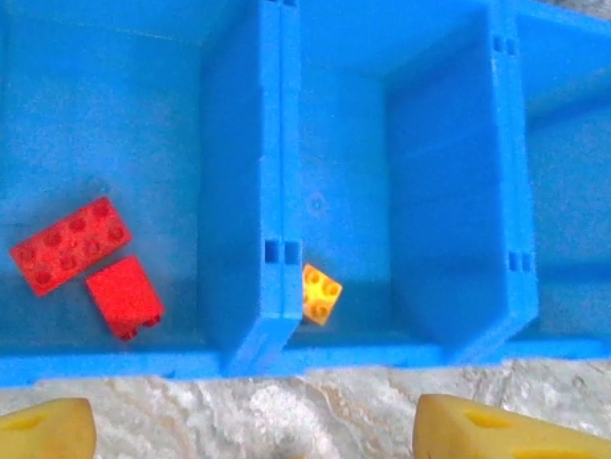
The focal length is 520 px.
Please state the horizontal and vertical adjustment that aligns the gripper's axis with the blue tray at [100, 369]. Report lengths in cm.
left: 7.9 centimetres / down: 11.1 centimetres

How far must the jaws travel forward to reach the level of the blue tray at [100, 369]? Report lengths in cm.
approx. 14.3 centimetres

